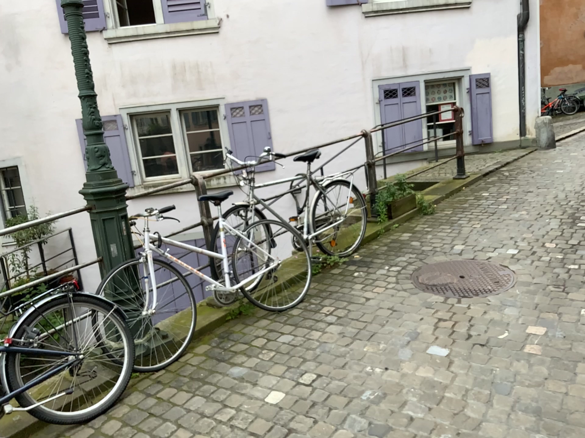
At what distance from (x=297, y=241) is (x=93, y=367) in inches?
73.0

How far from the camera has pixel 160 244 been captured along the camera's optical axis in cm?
305

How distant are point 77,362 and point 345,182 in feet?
8.26

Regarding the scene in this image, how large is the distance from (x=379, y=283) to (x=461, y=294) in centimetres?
62

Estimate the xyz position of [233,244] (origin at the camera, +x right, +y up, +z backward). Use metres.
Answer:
(-0.37, -0.17, -3.38)

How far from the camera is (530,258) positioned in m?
3.68

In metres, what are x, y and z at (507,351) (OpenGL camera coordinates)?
(1.15, -0.69, -2.56)

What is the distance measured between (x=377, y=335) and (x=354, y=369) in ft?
1.23

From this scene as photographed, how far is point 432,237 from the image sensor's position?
4.48 metres

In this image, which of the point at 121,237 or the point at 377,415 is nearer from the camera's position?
the point at 377,415

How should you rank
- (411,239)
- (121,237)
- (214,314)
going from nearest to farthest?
(121,237) < (214,314) < (411,239)

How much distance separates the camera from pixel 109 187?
113 inches

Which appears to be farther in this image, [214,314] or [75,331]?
[214,314]

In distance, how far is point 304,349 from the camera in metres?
2.88

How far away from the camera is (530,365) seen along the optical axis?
2422mm

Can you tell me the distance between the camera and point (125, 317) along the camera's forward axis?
2.77 m

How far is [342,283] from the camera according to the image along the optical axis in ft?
12.4

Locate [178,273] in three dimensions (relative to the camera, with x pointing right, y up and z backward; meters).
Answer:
(-0.69, -0.35, -3.12)

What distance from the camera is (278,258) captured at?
366 centimetres

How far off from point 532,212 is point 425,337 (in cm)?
258

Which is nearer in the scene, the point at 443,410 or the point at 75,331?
the point at 443,410

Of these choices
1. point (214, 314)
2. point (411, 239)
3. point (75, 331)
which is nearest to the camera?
point (75, 331)

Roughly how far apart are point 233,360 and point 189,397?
0.37 meters
